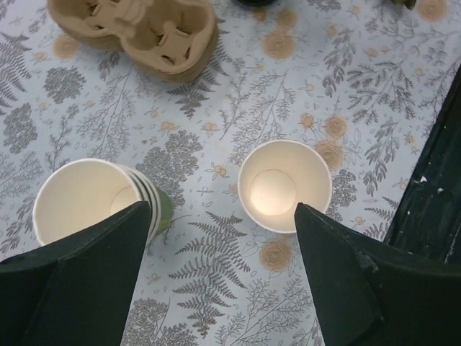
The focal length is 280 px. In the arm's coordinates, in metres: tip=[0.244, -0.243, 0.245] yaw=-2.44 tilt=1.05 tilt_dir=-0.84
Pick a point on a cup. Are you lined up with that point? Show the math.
Cup: at (284, 173)
Going straight down, the gripper lands at: (232, 218)
Error right in the picture: about 0.068 m
Error up in the picture: about 0.058 m
Picture right, in the arm's axes = (cos(yaw), sin(yaw)) = (cos(-2.44), sin(-2.44)) = (-0.764, -0.645)
Picture up, in the arm's axes = (-sin(yaw), cos(yaw)) = (0.645, -0.764)
Move = error right * picture right + error up * picture up = 0.068 * (-0.764, -0.645) + 0.058 * (0.645, -0.764) = (-0.015, -0.088) m
New position = tip + move = (0.244, -0.243) + (-0.015, -0.088) = (0.229, -0.331) m
Distance to move = sqrt((-0.015)^2 + (-0.088)^2) = 0.089 m
Lined up (within 0.02 m)? 0.089 >= 0.02, so no
